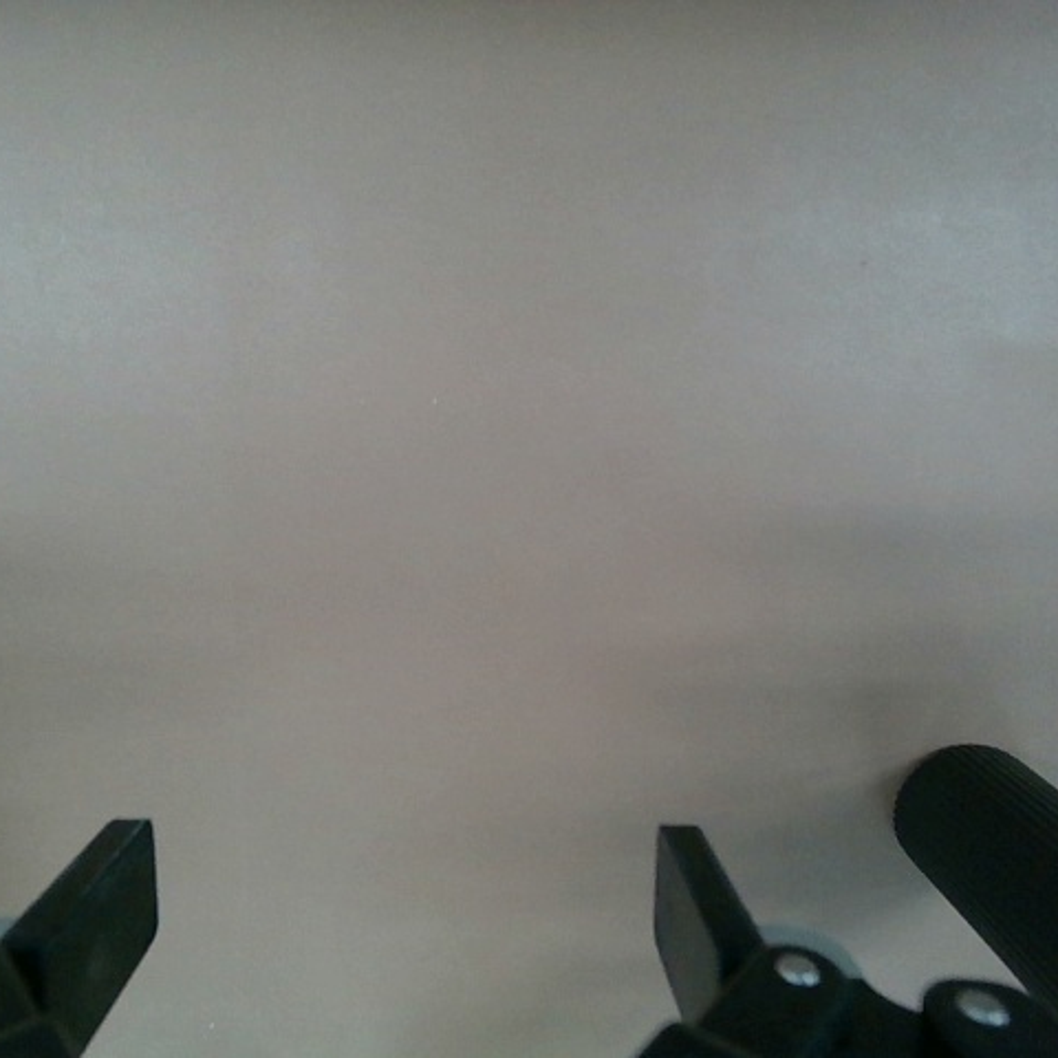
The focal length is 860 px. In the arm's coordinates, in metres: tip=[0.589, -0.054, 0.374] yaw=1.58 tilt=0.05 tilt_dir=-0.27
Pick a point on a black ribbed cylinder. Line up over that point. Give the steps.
Black ribbed cylinder: at (1041, 871)
Where the gripper would land: (456, 528)
Offset right in the image ≈ 0.311 m
Offset up in the image ≈ -0.168 m
Image right, in the arm's axes = (cos(yaw), sin(yaw)) = (cos(1.58), sin(1.58)) = (-0.009, 1.000)
Image up, in the arm's axes = (-sin(yaw), cos(yaw)) = (-1.000, -0.009)
Move = offset right * image right + offset up * image up = 0.311 * (-0.009, 1.000) + (-0.168) * (-1.000, -0.009) = (0.165, 0.313) m
Goal = tip + move = (0.589, -0.054) + (0.165, 0.313) = (0.754, 0.259) m
Distance to move = sqrt(0.165^2 + 0.313^2) = 0.354 m
Lined up to begin with (within 0.02 m)? 0.354 >= 0.02, so no
